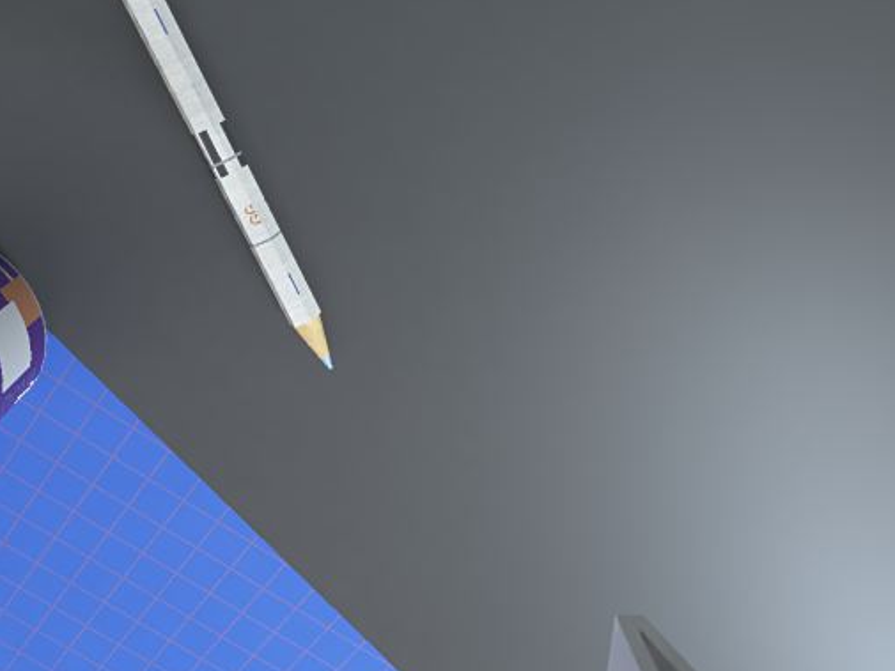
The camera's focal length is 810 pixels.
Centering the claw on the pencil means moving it 3.1 centimetres left and 5.9 centimetres up.
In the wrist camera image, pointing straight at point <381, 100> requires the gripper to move up.
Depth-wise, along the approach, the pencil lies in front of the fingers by 10.0 centimetres.
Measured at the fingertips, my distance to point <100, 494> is 14.4 centimetres.
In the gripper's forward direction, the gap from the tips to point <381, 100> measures 10.6 centimetres.
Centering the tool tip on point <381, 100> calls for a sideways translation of 1.2 centimetres right.
